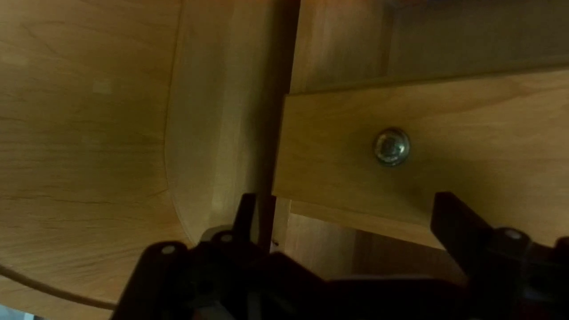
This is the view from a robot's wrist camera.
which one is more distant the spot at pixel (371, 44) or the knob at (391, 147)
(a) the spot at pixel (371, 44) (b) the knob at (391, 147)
a

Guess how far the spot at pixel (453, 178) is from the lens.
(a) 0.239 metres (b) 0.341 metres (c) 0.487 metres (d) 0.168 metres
d

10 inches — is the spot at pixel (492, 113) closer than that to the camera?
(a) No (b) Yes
b

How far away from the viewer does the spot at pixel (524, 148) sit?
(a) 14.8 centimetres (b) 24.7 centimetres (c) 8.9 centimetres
a

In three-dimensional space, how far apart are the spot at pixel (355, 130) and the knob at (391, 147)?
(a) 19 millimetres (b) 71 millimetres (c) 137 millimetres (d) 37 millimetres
d

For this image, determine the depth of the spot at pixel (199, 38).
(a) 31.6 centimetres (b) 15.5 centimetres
a

